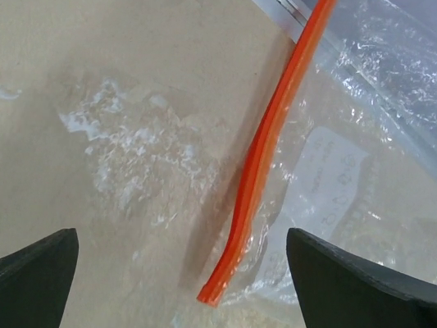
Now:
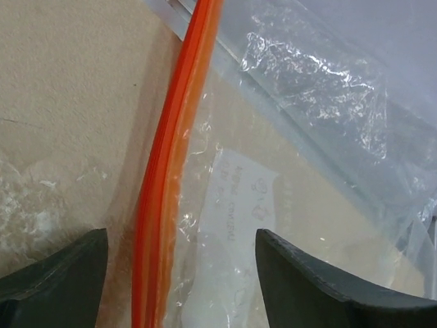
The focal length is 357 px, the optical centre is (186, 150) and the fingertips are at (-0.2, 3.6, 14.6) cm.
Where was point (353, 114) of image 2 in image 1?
out of view
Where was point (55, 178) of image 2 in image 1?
[198, 126]
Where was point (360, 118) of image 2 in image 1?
out of view
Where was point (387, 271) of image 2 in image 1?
out of view
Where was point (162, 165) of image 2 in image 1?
[266, 126]
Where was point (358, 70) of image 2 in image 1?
out of view
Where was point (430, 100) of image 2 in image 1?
out of view
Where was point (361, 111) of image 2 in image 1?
out of view
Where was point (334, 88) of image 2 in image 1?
[434, 84]
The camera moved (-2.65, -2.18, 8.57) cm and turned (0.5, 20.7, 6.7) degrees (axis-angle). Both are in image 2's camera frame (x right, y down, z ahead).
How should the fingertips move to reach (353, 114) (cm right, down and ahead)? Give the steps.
In image 1: out of view, so can't triangulate
Estimated depth ≈ 30.9 cm
Right of the camera = (x - centre x) * depth / focal length = (353 - 186) * 30.9 / 357 = 14.5 cm
Down from the camera = (y - centre y) * depth / focal length = (114 - 150) * 30.9 / 357 = -3.1 cm
Offset = (right, down, depth) - fingertips = (14.5, -3.1, 30.9) - (-0.2, 3.6, 14.6) = (14.7, -6.7, 16.3) cm
Would the fingertips close on that exact spot? no
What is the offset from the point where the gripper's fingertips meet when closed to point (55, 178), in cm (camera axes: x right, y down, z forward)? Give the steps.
In image 1: (198, 126)
Lens distortion: small
Corrected for the turn = (198, 126) rotated by (-0.5, -20.7, -6.7) degrees = (62, 134)
Parallax in y = 134 - 178 = -44 px
Pixels from centre = 134 - 150 = -16 px
Depth = (focal length * move down - pixels from centre * move ahead) / parallax = (357 * (-2.18) - (-16) * 8.57) / (-44) = (-778.26 - (-137.12)) / (-44) = -641.14 / (-44) = 14.6 cm
Right of the camera = (x - centre x) * depth / focal length = (55 - 186) * 14.6 / 357 = -5.4 cm
Down from the camera = (y - centre y) * depth / focal length = (178 - 150) * 14.6 / 357 = 1.1 cm
Offset = (right, down, depth) - fingertips = (-5.4, 1.1, 14.6) - (-0.2, 3.6, 14.6) = (-5.2, -2.5, 0.0) cm
Would the fingertips close on that exact spot? no
